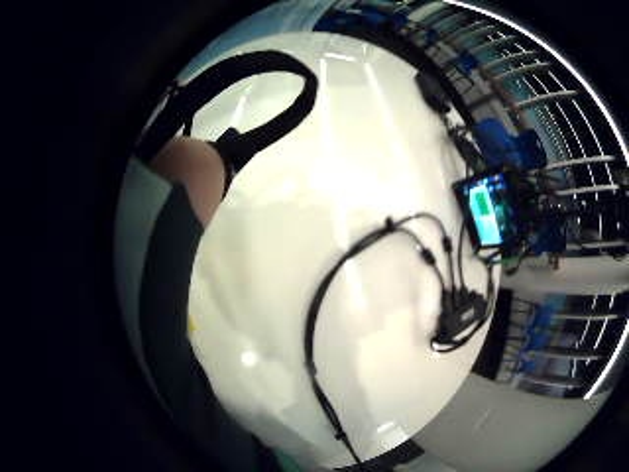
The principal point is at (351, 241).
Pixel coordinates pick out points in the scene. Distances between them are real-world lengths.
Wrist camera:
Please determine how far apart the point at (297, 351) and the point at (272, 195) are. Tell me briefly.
Close to 6.6 inches.

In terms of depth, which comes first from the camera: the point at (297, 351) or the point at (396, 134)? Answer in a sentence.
That's the point at (297, 351).

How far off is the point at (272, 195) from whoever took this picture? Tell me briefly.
5.4 inches, roughly.

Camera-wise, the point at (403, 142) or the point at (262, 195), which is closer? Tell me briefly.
The point at (262, 195).

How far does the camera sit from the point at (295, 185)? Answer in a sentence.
The depth is 5.8 inches.

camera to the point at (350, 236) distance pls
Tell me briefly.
About 6.4 inches from the camera.

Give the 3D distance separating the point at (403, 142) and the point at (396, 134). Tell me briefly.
Roughly 0.7 inches.

